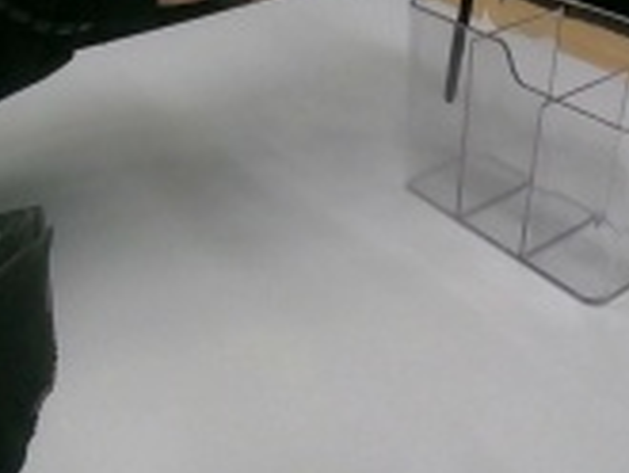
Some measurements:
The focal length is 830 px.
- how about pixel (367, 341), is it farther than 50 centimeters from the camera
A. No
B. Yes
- A.
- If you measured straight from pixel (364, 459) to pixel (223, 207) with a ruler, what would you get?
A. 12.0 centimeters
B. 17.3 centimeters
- B.
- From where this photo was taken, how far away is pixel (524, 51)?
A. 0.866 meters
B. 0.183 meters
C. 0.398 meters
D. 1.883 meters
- C.
